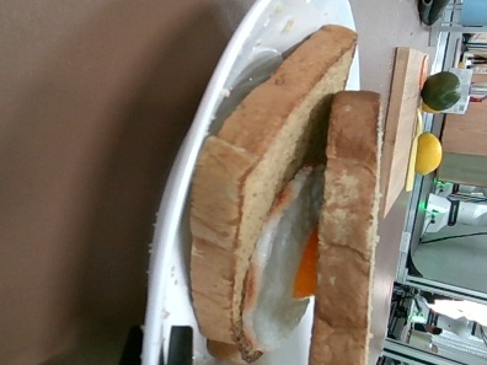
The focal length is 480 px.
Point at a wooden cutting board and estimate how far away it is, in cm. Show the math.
Pixel: (411, 63)
Opposite edges: (389, 210), (413, 49)
Size in pixels = sqrt((413 - 389)^2 + (210 - 49)^2) = 163 px
Physical size: about 23.8 cm
Depth = focal length * physical size / size in pixels = 480 * 23.8 / 163 = 70.1 cm
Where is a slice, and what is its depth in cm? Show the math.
Pixel: (351, 202)
Opposite edges: (319, 258), (373, 262)
Size in pixels = sqrt((373 - 319)^2 + (262 - 258)^2) = 54 px
Physical size: about 1.8 cm
Depth = focal length * physical size / size in pixels = 480 * 1.8 / 54 = 16.0 cm
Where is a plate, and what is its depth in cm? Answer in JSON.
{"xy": [304, 1], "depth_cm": 18.5}
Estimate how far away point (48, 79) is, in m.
0.12
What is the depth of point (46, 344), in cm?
13.2
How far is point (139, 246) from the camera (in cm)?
16.5
